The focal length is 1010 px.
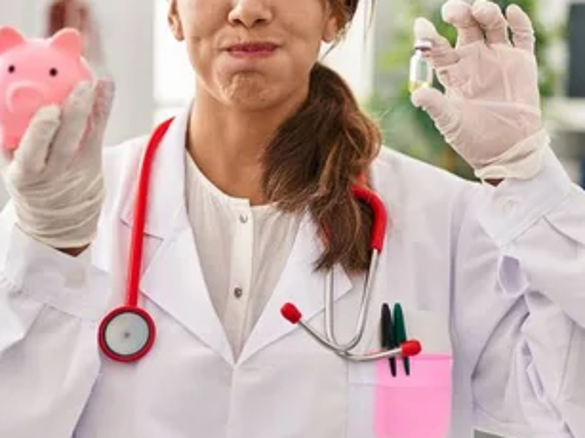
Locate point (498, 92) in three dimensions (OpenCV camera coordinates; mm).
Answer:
(218, -135, 1084)

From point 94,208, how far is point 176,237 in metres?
0.18

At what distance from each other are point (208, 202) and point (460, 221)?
12.2 inches

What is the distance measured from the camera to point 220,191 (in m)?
1.27

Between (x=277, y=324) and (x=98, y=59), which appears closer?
(x=277, y=324)

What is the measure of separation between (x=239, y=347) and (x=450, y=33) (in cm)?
203

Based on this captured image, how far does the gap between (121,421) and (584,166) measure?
2.29 metres

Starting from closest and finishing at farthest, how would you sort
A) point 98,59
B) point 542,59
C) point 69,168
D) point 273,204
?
point 69,168 < point 273,204 < point 98,59 < point 542,59

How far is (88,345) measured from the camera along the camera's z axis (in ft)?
3.60

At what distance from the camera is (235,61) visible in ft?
3.79

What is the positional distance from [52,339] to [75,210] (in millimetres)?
155

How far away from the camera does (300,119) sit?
1273 mm

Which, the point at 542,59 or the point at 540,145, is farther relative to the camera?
the point at 542,59

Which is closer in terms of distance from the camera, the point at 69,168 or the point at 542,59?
the point at 69,168

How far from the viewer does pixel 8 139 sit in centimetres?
101

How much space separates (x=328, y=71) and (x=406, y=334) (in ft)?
1.25

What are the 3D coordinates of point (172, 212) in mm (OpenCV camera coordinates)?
(-148, -8, 1235)

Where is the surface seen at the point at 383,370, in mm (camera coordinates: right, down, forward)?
(102, 169, 1150)

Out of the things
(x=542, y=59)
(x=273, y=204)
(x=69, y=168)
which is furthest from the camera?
(x=542, y=59)

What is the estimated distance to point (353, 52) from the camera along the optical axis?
3444mm

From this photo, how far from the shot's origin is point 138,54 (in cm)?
251

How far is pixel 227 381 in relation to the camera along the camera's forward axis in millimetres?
1139

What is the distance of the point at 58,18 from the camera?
2275 millimetres
